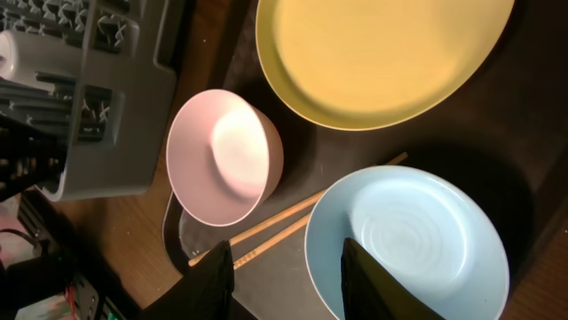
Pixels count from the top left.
How much space is there between your fingertips and the yellow plate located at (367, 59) in centimetres? Use a full sentence.
=> The yellow plate lies roughly 18.9 centimetres from the fingertips.
